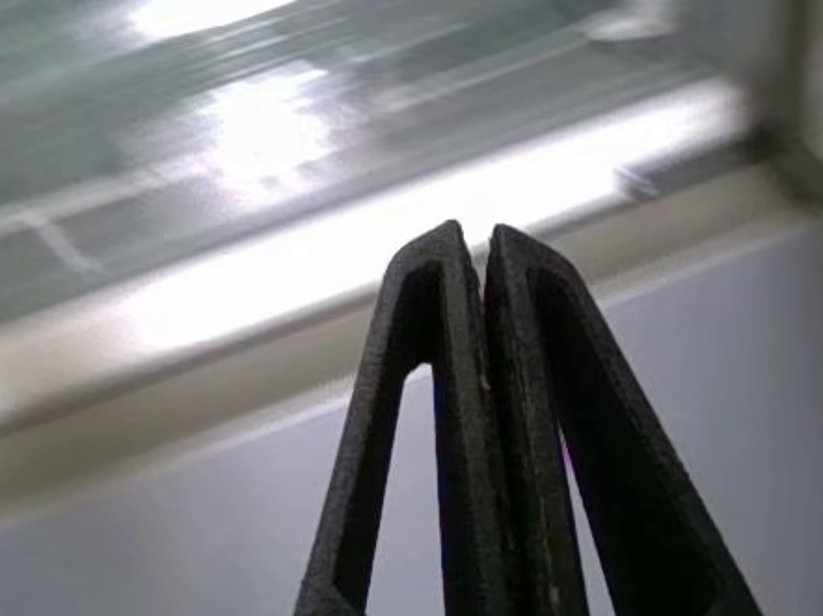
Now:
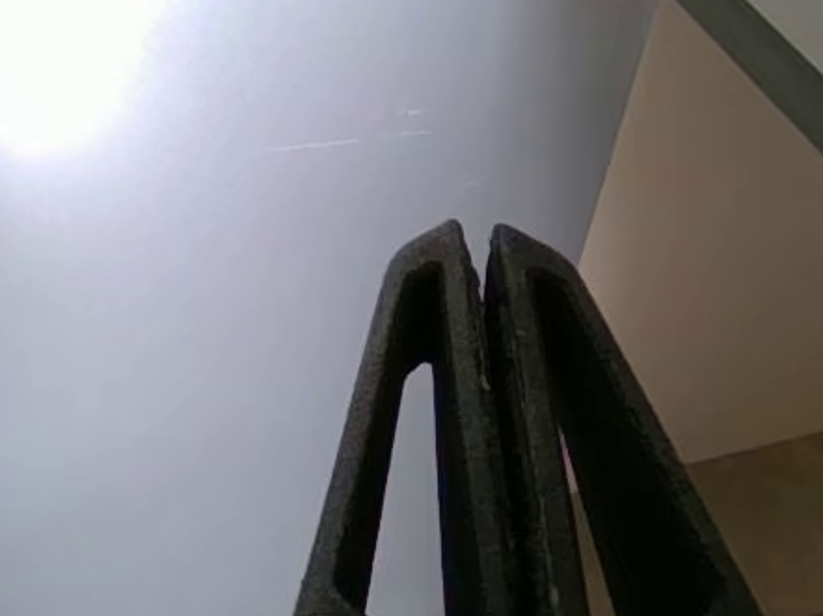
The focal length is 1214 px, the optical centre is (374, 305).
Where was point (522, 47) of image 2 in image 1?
[786, 319]
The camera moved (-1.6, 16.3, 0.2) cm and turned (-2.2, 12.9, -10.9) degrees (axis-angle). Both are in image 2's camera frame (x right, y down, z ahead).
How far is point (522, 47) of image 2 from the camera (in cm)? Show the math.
Match in image 1: (786, 319)
Lens distortion: small
With the camera's turn undone = (786, 319) rotated by (2.2, -12.9, 10.9) degrees = (495, 322)
Parallax in y = 322 − 47 = 275 px
Pixels from centre = 322 − 305 = 17 px
Depth = (focal length × move down − pixels from centre × move ahead) ÷ parallax = (1214 × 16.3 − 17 × 0.2) ÷ 275 = (19788.2 − 3.4) ÷ 275 = 19784.8 ÷ 275 = 71.9 cm
